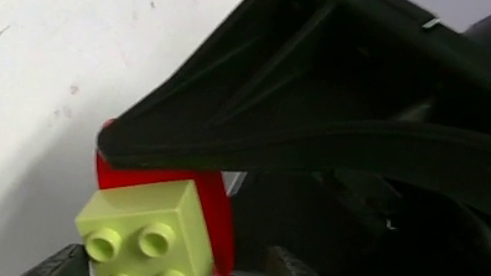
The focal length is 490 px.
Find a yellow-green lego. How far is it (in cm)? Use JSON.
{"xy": [145, 230], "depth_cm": 13.2}
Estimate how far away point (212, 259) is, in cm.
16.1
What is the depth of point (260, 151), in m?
0.13
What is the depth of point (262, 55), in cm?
14.7
